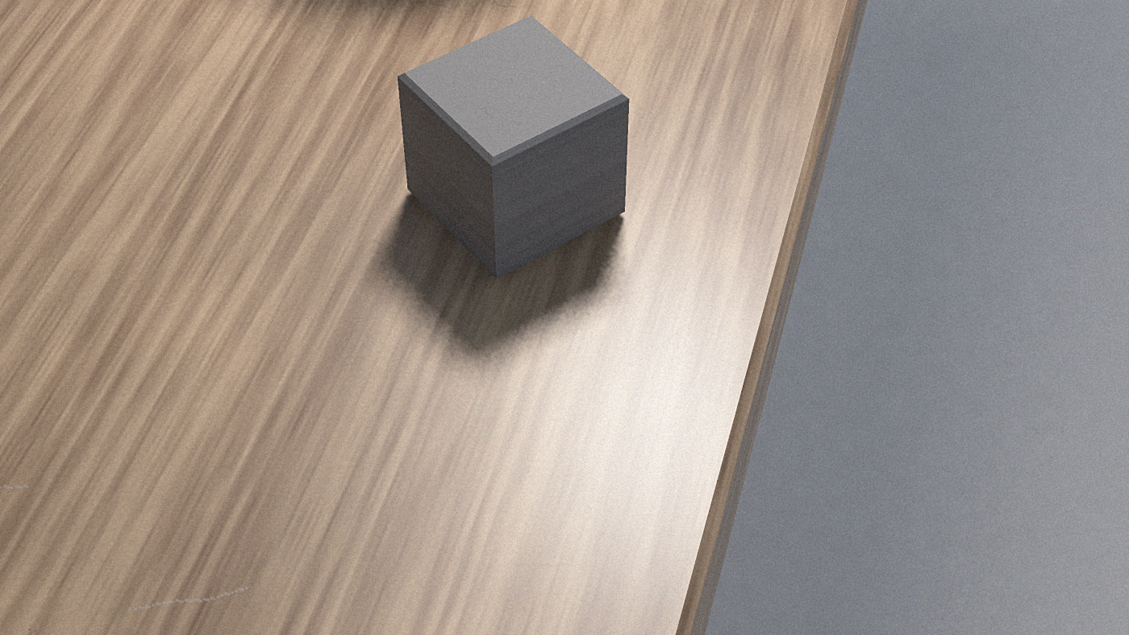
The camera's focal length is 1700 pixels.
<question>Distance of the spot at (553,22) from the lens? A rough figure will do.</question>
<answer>33 cm</answer>
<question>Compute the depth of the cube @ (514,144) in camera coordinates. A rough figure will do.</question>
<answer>27 cm</answer>
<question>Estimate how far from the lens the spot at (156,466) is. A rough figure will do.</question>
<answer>26 cm</answer>
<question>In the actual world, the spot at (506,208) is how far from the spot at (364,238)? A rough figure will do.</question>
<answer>3 cm</answer>
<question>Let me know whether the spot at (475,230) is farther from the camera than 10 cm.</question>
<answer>yes</answer>
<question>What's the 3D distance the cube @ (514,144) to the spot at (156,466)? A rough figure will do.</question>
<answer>7 cm</answer>
